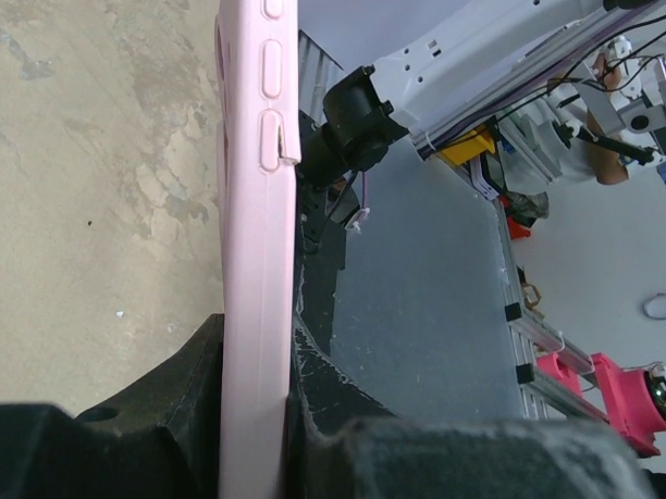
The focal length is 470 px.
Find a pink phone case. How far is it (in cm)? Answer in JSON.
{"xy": [256, 20], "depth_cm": 8.6}
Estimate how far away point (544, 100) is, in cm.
133.0
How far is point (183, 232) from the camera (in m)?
0.434
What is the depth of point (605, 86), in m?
0.755
